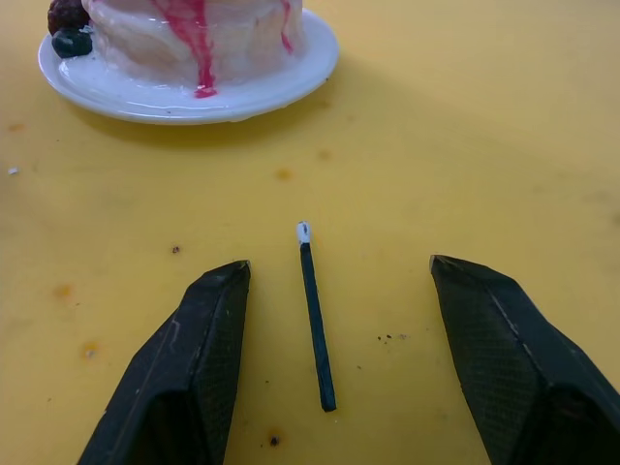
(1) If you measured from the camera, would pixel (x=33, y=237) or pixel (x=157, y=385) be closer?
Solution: pixel (x=157, y=385)
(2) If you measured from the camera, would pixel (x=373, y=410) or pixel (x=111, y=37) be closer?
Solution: pixel (x=373, y=410)
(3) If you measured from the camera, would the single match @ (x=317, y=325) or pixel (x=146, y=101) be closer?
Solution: the single match @ (x=317, y=325)
